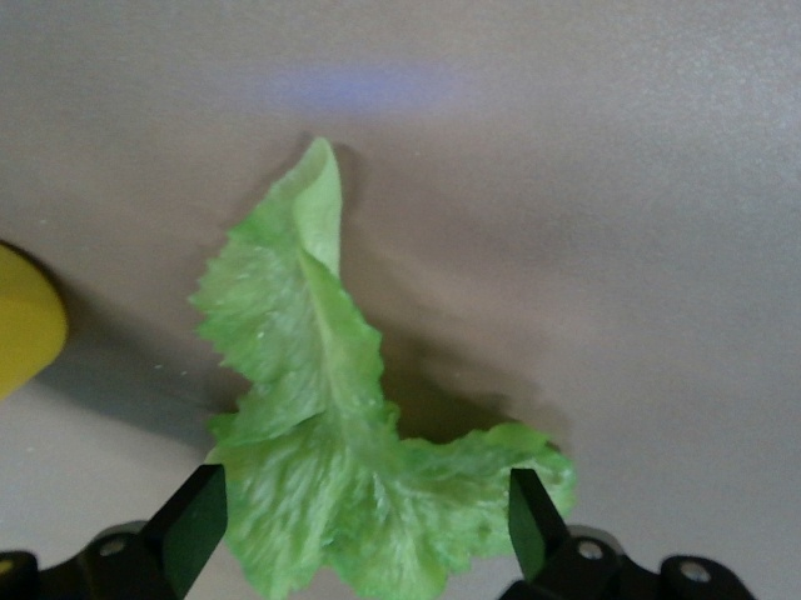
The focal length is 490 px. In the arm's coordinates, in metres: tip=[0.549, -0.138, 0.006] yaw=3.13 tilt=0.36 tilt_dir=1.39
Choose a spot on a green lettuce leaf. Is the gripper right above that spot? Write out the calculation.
Green lettuce leaf: at (329, 490)
Spot straight below the gripper: (371, 478)
Gap right in the picture ≈ -0.012 m
Gap up in the picture ≈ 0.004 m
Picture right, in the arm's axes = (cos(yaw), sin(yaw)) = (cos(3.13), sin(3.13)) = (-1.000, 0.012)
Picture up, in the arm's axes = (-sin(yaw), cos(yaw)) = (-0.012, -1.000)
Move = gap right × picture right + gap up × picture up = -0.012 × (-1.000, 0.012) + 0.004 × (-0.012, -1.000) = (0.012, -0.004) m
New position = tip + move = (0.549, -0.138) + (0.012, -0.004) = (0.561, -0.142) m
Distance to move = √(0.012² + (-0.004)²) = 0.013 m
Lined up (within 0.02 m)? 0.013 < 0.02, so yes
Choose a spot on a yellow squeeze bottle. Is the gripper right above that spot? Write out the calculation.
Yellow squeeze bottle: at (31, 309)
Spot straight below the gripper: (371, 478)
Gap right in the picture ≈ -0.092 m
Gap up in the picture ≈ 0.066 m
Picture right, in the arm's axes = (cos(yaw), sin(yaw)) = (cos(3.13), sin(3.13)) = (-1.000, 0.012)
Picture up, in the arm's axes = (-sin(yaw), cos(yaw)) = (-0.012, -1.000)
Move = gap right × picture right + gap up × picture up = -0.092 × (-1.000, 0.012) + 0.066 × (-0.012, -1.000) = (0.091, -0.067) m
New position = tip + move = (0.549, -0.138) + (0.091, -0.067) = (0.640, -0.205) m
Distance to move = √(0.091² + (-0.067)²) = 0.113 m
Lined up (within 0.02 m)? 0.113 ≥ 0.02, so no
